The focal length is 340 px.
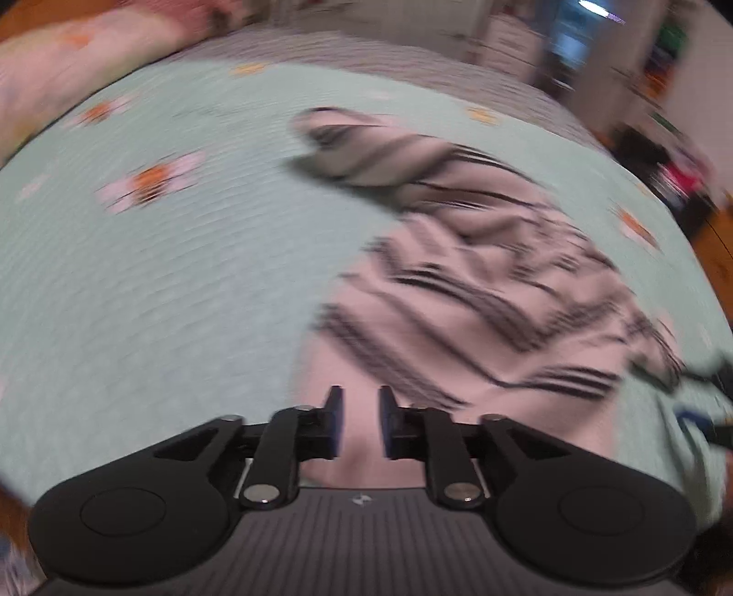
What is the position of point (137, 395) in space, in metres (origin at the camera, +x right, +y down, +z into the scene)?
(-0.155, 0.059, 0.194)

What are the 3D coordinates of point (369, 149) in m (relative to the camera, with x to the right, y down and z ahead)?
(0.009, -0.173, 0.336)

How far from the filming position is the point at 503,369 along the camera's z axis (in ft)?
0.755

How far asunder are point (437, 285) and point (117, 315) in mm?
258

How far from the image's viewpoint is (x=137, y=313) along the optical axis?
0.232 m

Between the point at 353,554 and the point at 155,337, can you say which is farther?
the point at 155,337

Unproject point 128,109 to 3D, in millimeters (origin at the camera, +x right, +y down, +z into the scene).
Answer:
(-460, -397, 465)

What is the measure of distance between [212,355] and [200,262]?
3.79 inches

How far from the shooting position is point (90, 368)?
0.194m

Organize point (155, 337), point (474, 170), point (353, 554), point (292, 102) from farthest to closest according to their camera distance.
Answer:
point (292, 102) → point (474, 170) → point (155, 337) → point (353, 554)

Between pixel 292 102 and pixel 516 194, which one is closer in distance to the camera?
pixel 516 194

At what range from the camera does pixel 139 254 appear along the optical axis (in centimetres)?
26.7

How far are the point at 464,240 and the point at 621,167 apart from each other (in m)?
0.968

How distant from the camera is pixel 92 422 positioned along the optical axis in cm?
17.2

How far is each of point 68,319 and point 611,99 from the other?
10.098ft

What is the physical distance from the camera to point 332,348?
0.745 ft

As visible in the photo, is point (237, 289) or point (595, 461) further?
point (237, 289)

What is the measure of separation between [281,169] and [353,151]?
9.6 cm

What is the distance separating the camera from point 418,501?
60 millimetres

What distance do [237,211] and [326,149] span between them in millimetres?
123

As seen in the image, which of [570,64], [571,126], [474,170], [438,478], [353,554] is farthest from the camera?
[570,64]

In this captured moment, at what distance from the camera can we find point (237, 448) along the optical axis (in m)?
0.083

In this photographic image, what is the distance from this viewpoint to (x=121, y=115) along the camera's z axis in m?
0.449
